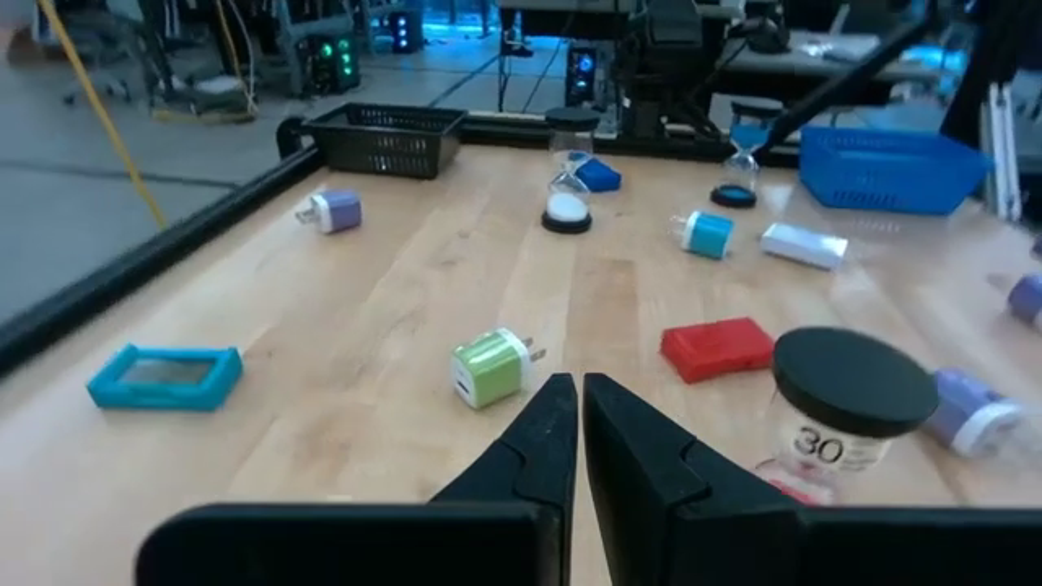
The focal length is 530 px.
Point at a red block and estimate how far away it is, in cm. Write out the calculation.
Location: (725, 347)
Edge pixels: (668, 358), (770, 338)
Size in pixels = √((770 − 668)² + (358 − 338)²) = 104 px
Actual size ≈ 6.4 cm
Depth = focal length × actual size ÷ size in pixels = 530 × 6.4 ÷ 104 = 32.6 cm
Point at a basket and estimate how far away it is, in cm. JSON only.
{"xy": [870, 170], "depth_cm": 50.6}
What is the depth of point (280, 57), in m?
4.054
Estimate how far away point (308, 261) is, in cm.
41.1
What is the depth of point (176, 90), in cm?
353.2
